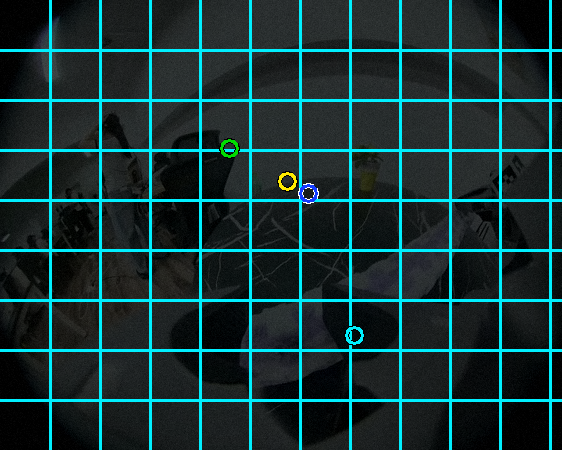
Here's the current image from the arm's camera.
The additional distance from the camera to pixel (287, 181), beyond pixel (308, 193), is 56.7 centimetres.
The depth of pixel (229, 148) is 103.5 centimetres.
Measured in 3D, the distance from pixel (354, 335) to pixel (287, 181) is 103.9 centimetres.
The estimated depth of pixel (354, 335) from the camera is 5.2 centimetres.
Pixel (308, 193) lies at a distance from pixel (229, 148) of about 97.2 centimetres.
